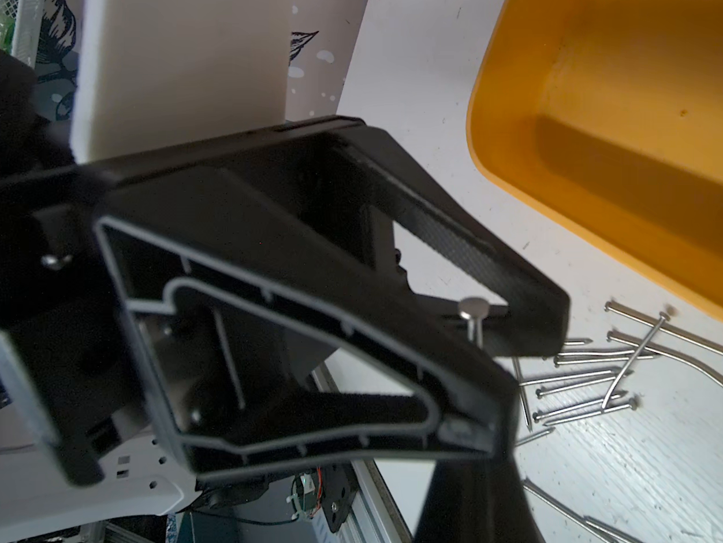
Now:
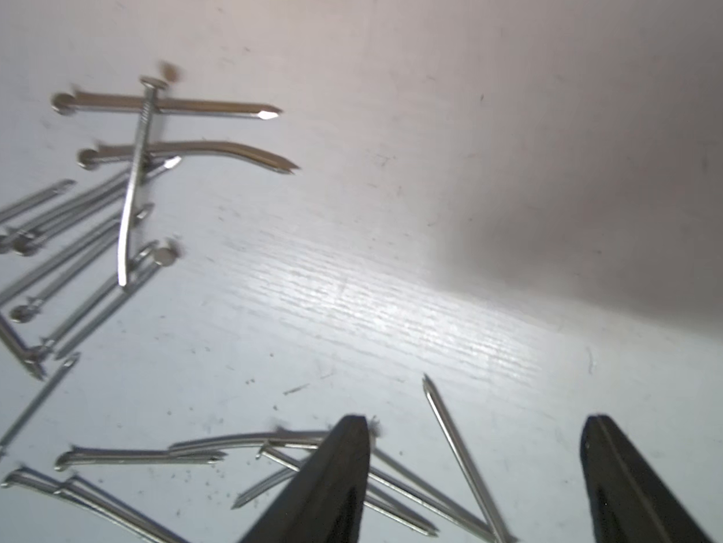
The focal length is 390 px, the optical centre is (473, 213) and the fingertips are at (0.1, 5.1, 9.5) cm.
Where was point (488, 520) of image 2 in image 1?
out of view
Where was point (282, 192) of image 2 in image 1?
out of view
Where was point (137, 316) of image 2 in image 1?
[597, 425]
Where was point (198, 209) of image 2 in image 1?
[661, 386]
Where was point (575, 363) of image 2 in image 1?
out of view
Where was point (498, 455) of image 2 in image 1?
out of view
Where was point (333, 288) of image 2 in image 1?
out of view
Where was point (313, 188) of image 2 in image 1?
out of view
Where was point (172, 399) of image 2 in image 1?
[599, 486]
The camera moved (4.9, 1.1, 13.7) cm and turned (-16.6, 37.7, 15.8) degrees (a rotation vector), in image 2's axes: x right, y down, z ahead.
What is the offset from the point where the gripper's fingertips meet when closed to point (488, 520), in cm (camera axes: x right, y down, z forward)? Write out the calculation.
Match in image 1: out of view, so can't triangulate
Depth ≈ 14.7 cm
Right of the camera ≈ 0.6 cm
Down from the camera ≈ 10.8 cm
Offset = (right, down, depth) − fingertips = (0.6, 10.8, 14.7) − (0.1, 5.1, 9.5) = (0.5, 5.7, 5.2) cm
Between the fingers? no
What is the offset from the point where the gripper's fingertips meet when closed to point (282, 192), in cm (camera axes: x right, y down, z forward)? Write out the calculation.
Match in image 1: out of view, so can't triangulate
Depth ≈ 13.0 cm
Right of the camera = (x − centre x) × depth / focal length = (282 − 473) × 13.0 / 390 = -6.4 cm
Down from the camera = (y − centre y) × depth / focal length = (192 − 213) × 13.0 / 390 = -0.7 cm
Offset = (right, down, depth) − fingertips = (-6.4, -0.7, 13.0) − (0.1, 5.1, 9.5) = (-6.5, -5.8, 3.5) cm
Between the fingers? no
